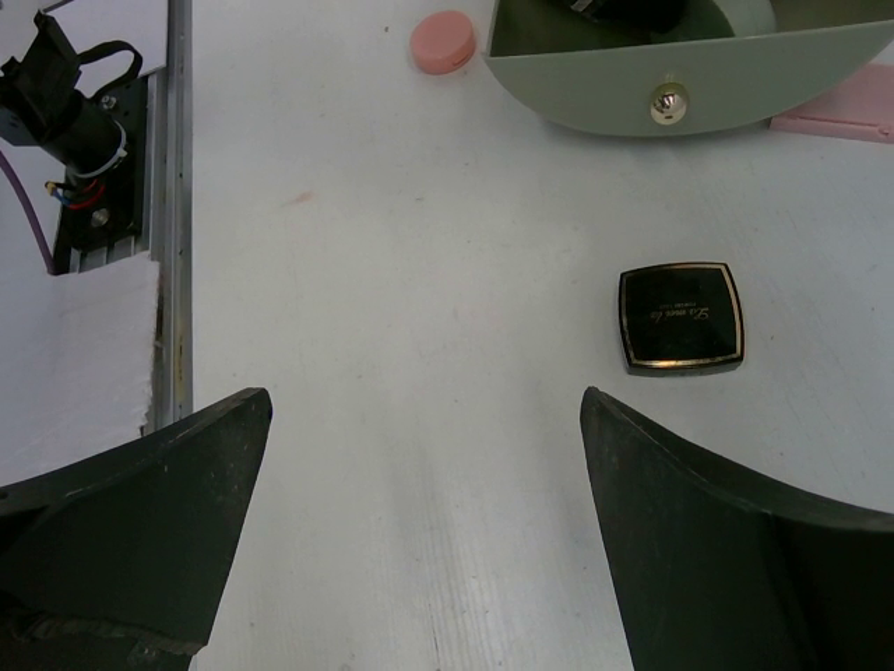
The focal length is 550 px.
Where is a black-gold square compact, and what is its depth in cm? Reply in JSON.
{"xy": [680, 311], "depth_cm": 31.7}
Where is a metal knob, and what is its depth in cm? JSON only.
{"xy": [668, 105], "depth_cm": 32.3}
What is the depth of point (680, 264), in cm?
32.9
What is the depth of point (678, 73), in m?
0.315
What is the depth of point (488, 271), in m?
0.382
